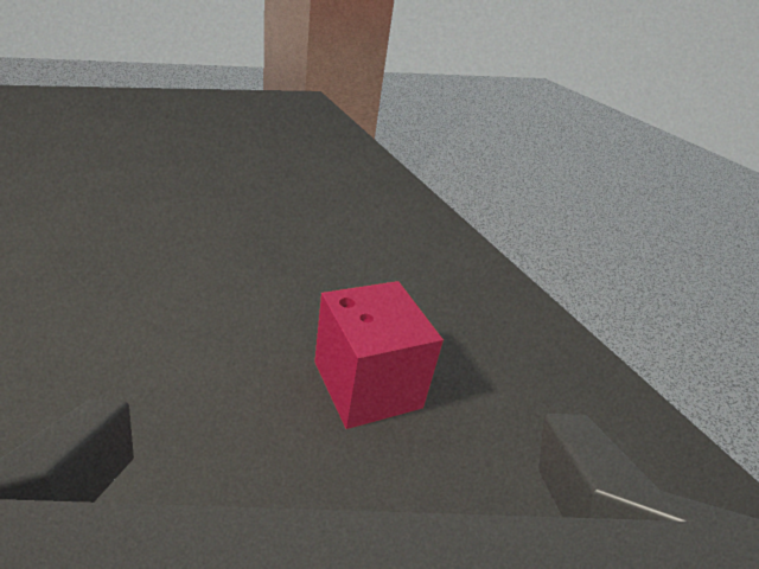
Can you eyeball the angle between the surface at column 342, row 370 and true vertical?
0 degrees
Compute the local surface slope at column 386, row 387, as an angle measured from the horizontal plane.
90 degrees
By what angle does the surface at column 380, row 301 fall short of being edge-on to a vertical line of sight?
90 degrees
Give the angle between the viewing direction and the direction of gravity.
55 degrees
